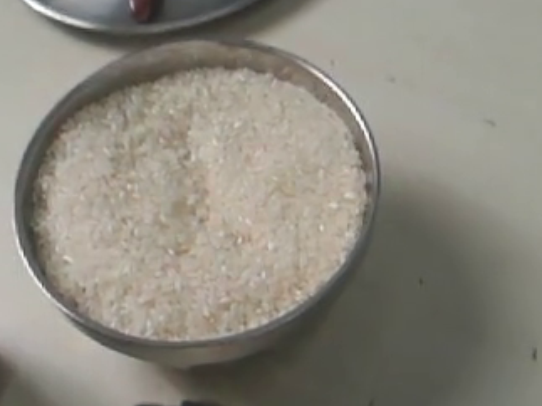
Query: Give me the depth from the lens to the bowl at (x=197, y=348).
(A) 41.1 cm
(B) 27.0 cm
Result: B
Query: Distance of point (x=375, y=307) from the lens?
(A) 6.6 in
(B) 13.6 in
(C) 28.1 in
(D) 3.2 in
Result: B
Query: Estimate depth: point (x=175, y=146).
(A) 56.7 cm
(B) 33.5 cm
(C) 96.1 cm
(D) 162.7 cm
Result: B
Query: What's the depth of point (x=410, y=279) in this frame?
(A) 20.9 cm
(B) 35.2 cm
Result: B
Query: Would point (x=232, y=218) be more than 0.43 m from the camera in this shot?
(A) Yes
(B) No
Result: B
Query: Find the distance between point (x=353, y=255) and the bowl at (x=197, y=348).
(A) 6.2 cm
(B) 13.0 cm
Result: A
